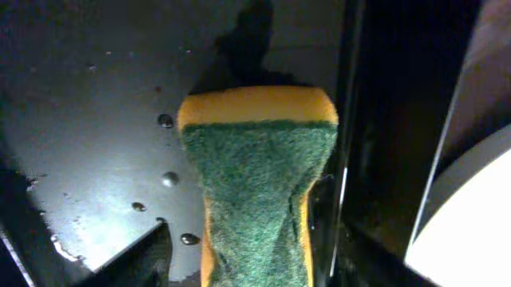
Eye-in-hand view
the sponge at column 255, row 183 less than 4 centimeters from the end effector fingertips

yes

